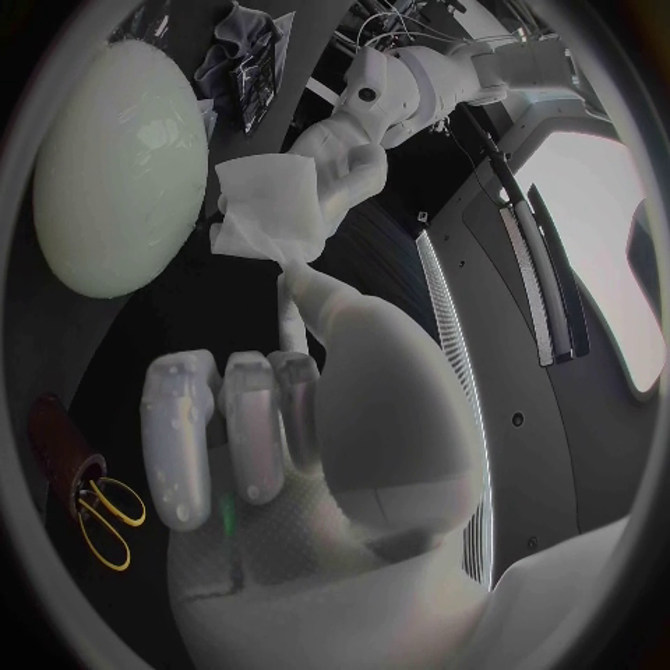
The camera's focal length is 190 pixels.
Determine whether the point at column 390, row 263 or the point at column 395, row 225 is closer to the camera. The closer one is the point at column 390, row 263.
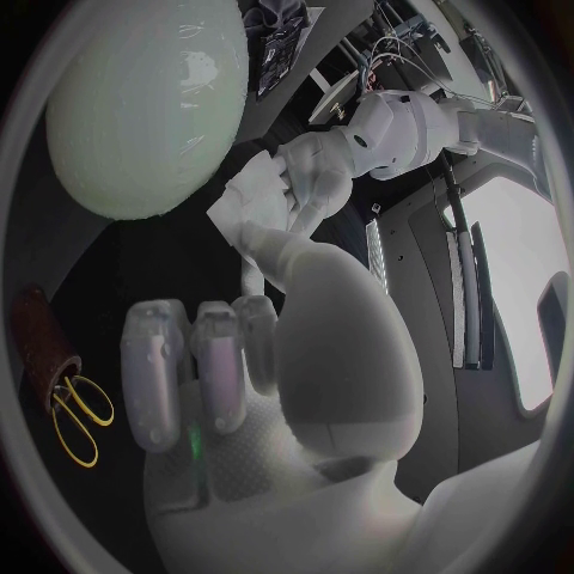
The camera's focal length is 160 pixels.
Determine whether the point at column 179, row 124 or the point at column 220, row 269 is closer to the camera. The closer one is the point at column 179, row 124.
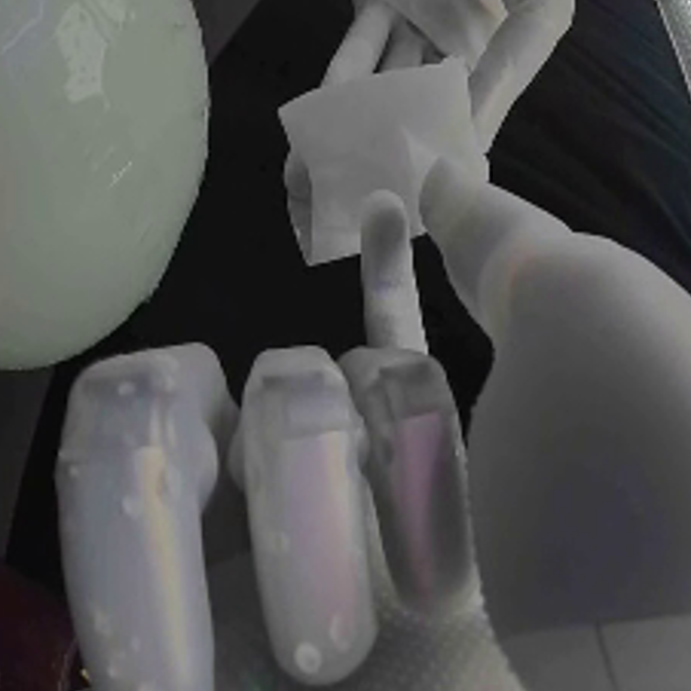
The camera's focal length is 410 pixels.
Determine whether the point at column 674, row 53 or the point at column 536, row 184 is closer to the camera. The closer one is the point at column 536, row 184.
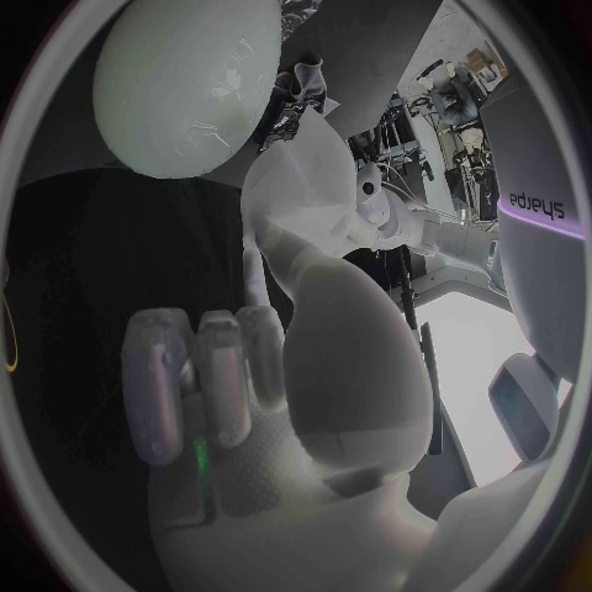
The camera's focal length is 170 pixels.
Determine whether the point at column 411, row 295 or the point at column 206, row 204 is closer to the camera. The closer one is the point at column 411, row 295.
